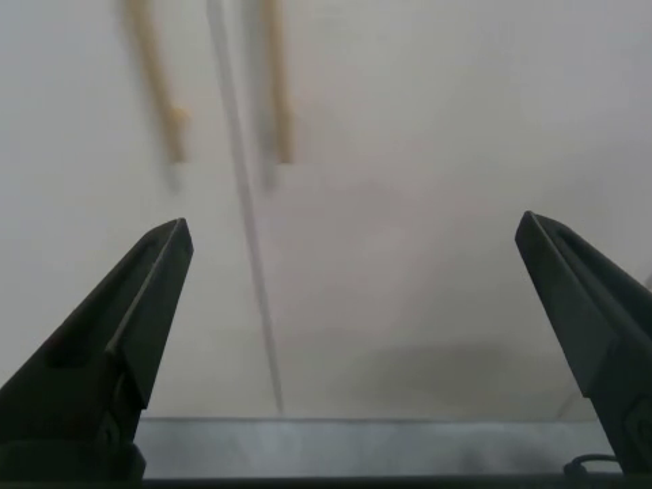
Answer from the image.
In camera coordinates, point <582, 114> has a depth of 30.3 centimetres.
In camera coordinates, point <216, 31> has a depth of 25.5 centimetres.
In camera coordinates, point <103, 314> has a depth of 9.0 centimetres.
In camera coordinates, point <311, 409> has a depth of 61.1 centimetres.
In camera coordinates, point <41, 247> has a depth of 37.6 centimetres.
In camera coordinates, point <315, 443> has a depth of 72.3 centimetres.
